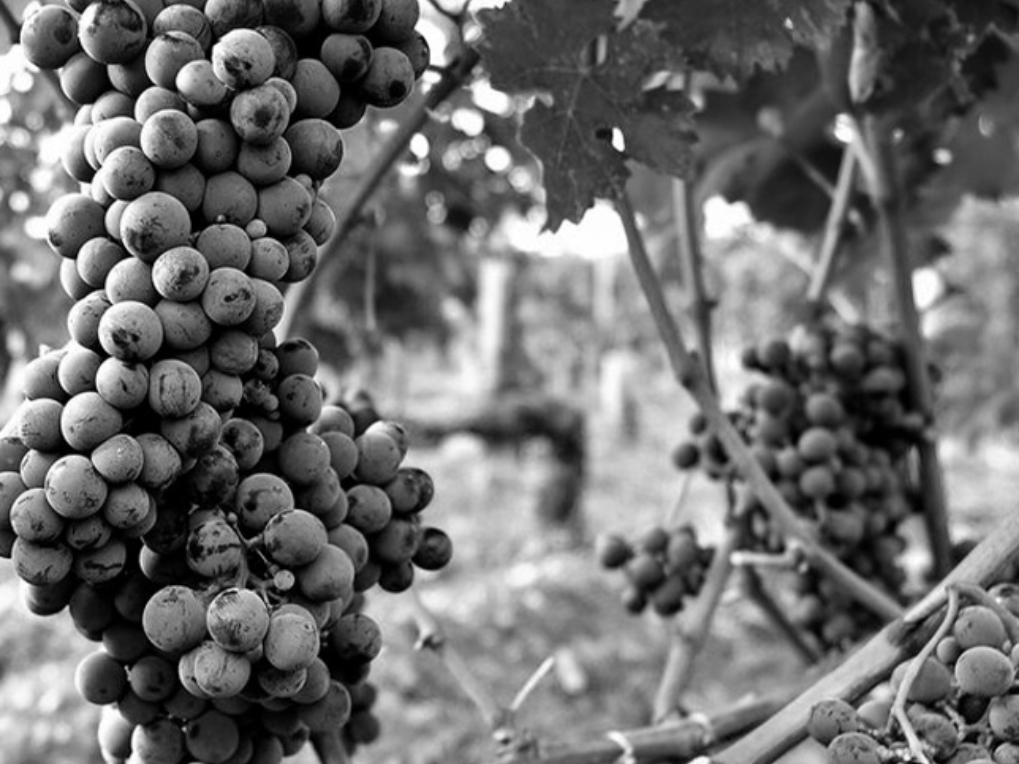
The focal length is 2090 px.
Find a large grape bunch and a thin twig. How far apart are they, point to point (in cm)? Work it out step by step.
Large grape bunch: at (828, 459), depth ≈ 77.5 cm
Thin twig: at (909, 328), depth ≈ 82.3 cm
Difference in the image plane ≈ 6.4 cm
Depth difference = 82.3 − 77.5 = 4.8 cm
Distance = √(difference in the image plane² + depth difference²) = √(6.4² + 4.8²) = 8.0 cm
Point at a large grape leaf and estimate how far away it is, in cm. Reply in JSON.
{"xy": [584, 92], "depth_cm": 66.4}
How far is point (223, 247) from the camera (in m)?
0.538
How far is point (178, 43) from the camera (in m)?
0.543
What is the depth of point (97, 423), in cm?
52.3
